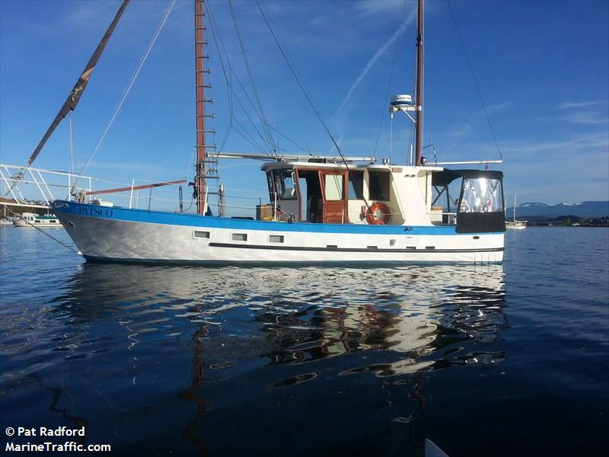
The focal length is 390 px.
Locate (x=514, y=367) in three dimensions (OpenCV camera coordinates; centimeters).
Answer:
(298, 196, 551)

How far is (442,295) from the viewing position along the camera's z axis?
10836 mm

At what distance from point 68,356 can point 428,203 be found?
1670 centimetres

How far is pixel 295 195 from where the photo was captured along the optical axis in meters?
18.0

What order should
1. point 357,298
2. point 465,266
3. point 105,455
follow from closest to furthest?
1. point 105,455
2. point 357,298
3. point 465,266

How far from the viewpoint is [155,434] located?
367 cm

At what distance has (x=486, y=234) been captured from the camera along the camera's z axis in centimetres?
1884

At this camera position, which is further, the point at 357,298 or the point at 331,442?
the point at 357,298

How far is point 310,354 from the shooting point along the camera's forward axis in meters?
5.89

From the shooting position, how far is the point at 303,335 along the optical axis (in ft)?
22.5

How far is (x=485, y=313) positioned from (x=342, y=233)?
843 centimetres

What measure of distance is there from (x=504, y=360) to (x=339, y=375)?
2.60 meters

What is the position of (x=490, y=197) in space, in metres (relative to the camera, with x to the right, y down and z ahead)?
(8.91, -1.48, 18.66)

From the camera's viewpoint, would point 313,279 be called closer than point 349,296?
No

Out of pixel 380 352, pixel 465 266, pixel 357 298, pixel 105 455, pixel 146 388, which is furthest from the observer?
pixel 465 266

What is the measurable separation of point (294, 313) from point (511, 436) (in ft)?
17.2

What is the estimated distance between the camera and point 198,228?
15500mm

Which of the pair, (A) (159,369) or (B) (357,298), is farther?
(B) (357,298)

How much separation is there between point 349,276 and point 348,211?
14.8 feet

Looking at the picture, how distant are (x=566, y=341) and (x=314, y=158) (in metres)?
12.9

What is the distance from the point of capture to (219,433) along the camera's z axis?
371cm

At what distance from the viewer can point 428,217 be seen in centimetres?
1845

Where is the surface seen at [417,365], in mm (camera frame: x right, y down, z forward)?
(1597, 1931, 5504)
